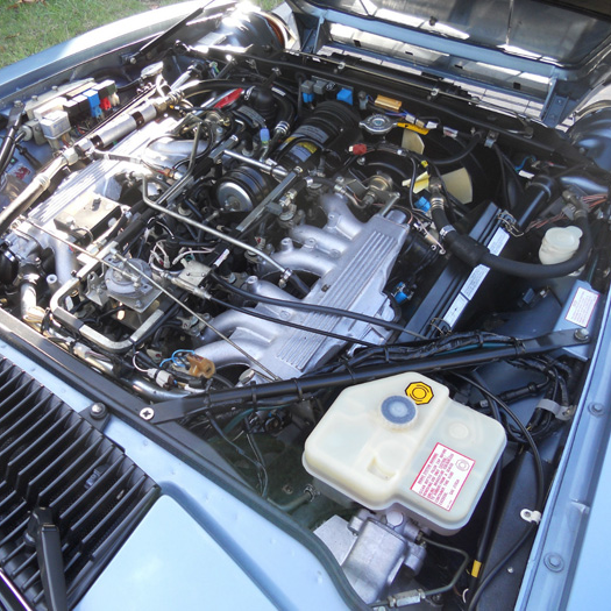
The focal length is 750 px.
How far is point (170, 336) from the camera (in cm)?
102.3
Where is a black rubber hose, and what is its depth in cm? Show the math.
Position in the image: (314, 308)
Edge pixels: (214, 278), (424, 336)
Size in pixels = √((424 - 214)² + (336 - 278)²) = 218 px
Physical size ≈ 27.1 cm
Distance from the camera = focal length · physical size / size in pixels = 750 · 27.1 / 218 = 93.2 cm
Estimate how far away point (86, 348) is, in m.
0.922
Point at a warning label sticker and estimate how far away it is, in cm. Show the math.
Position in the image: (442, 476)
Edge pixels: (430, 499), (457, 452)
Size in pixels = √((457 - 430)² + (499 - 452)²) = 54 px
Physical size ≈ 5.7 cm
Distance from the camera = focal length · physical size / size in pixels = 750 · 5.7 / 54 = 79.2 cm
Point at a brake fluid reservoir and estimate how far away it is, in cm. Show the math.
Position in the image: (407, 450)
Edge pixels: (314, 430), (494, 467)
Size in pixels = √((494 - 314)² + (467 - 430)²) = 184 px
Physical size ≈ 19.3 cm
Distance from the camera = focal length · physical size / size in pixels = 750 · 19.3 / 184 = 78.7 cm
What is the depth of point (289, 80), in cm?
132.7
